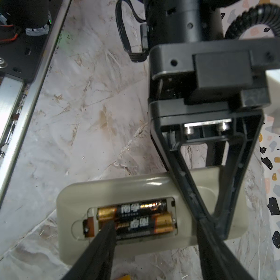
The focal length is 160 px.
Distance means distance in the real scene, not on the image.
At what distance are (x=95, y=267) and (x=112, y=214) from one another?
0.038 m

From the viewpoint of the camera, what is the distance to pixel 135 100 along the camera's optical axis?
0.340 meters

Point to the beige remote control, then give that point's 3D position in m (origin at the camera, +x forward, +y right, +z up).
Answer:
(130, 189), at (0.107, -0.006, -0.031)

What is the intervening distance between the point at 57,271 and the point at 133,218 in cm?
19.4

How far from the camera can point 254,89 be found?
78mm

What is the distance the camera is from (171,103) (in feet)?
0.282

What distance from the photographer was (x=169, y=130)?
0.090m

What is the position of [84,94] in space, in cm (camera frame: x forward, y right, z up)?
(29.2, -9.6, 7.6)

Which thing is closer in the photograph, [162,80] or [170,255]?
[162,80]

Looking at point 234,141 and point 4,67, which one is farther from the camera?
point 4,67

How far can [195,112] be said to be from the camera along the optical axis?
8.5 centimetres

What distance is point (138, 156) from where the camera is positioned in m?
0.315

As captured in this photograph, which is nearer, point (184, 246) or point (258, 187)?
point (184, 246)

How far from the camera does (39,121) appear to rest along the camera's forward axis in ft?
0.824

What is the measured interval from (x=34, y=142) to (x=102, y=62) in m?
0.184

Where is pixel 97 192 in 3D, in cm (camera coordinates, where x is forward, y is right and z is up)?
(10.8, -2.7, -3.2)

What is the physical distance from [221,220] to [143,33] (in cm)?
13.5

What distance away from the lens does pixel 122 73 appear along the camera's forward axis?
0.339m
